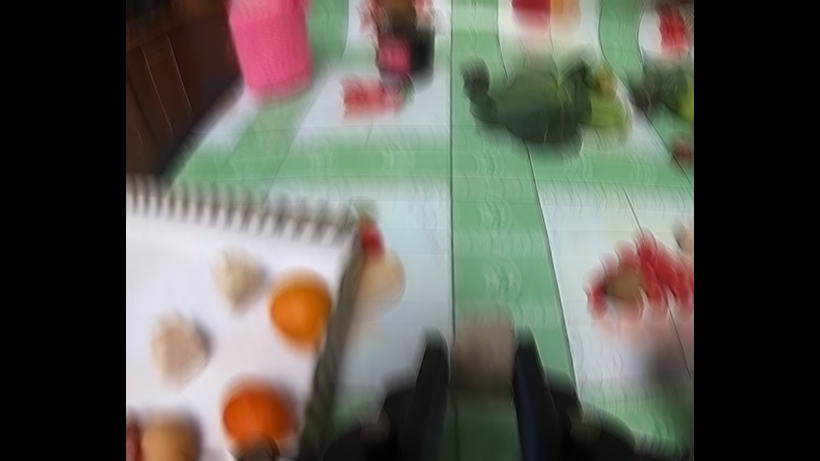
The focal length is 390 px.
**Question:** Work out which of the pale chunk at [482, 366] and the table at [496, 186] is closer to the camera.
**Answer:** The pale chunk

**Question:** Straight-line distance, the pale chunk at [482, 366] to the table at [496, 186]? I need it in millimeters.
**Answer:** 172 mm

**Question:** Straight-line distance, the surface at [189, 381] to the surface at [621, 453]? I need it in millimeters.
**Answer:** 193 mm

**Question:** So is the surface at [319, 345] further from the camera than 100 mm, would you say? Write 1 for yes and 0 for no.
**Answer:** 1

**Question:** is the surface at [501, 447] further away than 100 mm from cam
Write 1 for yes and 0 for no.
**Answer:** 1

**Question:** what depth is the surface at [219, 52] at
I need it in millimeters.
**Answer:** 1092 mm

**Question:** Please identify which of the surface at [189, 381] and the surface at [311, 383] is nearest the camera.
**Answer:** The surface at [311, 383]

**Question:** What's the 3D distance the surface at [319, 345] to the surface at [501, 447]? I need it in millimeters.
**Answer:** 89 mm

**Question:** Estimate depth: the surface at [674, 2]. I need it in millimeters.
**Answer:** 873 mm

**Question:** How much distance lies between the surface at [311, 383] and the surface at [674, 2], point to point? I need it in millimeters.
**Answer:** 1372 mm

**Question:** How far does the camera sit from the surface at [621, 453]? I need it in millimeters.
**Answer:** 59 mm

